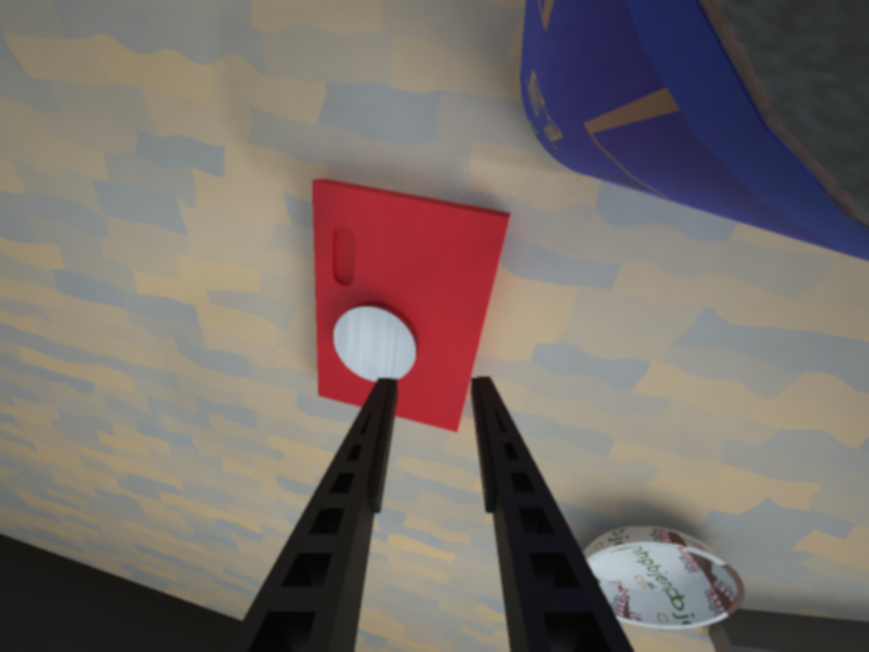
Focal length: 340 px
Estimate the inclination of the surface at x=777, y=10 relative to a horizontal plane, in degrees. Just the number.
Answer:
45
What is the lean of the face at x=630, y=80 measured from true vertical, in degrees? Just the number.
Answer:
0
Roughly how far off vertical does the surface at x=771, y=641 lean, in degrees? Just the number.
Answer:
0
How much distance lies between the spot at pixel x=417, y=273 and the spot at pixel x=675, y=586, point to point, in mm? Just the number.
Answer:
238
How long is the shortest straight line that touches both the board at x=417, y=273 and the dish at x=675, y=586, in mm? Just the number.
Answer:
101
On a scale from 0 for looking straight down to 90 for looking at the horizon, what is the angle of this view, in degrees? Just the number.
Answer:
29
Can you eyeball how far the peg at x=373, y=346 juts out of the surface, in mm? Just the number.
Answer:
7
